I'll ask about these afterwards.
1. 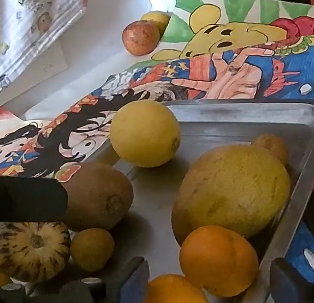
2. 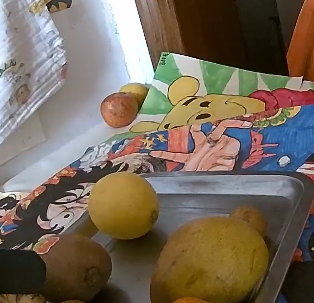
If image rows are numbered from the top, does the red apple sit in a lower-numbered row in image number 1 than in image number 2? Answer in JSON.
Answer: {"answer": "yes"}
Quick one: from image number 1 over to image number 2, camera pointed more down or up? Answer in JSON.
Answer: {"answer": "up"}
